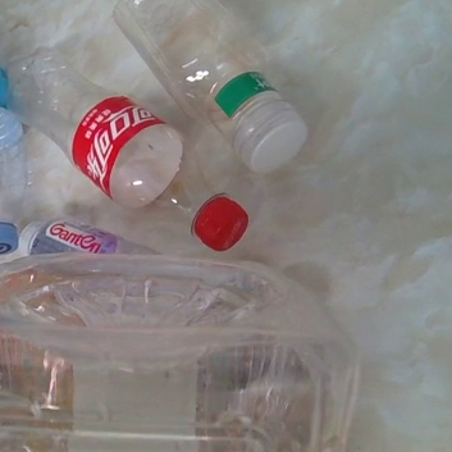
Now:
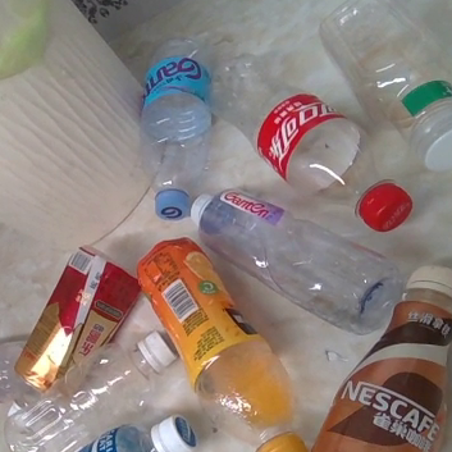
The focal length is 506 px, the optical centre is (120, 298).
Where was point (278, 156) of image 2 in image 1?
[98, 176]
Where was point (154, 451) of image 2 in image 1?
out of view
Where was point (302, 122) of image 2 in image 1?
[115, 135]
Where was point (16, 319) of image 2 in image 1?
out of view
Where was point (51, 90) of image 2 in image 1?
out of view
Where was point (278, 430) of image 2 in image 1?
out of view
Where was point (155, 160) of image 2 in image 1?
out of view
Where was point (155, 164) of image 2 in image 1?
out of view
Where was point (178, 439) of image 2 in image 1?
out of view
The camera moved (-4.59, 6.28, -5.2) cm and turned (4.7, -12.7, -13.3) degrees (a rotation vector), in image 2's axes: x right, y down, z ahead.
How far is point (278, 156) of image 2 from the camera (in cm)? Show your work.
Same point in image 1: (98, 176)
Lens distortion: small
Without the rotation = (98, 176) rotated by (-4.7, 12.7, 13.3) degrees = (234, 228)
Parallax in y = 228 - 156 = 72 px
Pixels from centre = 228 - 298 = -70 px
Depth = (focal length × move down - pixels from centre × move ahead) / parallax = (506 × 6.28 - (-70) × (-5.2)) / 72 = (3177.68 - 364) / 72 = 2813.68 / 72 = 39.1 cm
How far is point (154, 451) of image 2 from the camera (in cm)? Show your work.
Same point in image 1: out of view, so can't triangulate
Estimated depth ≈ 36.7 cm
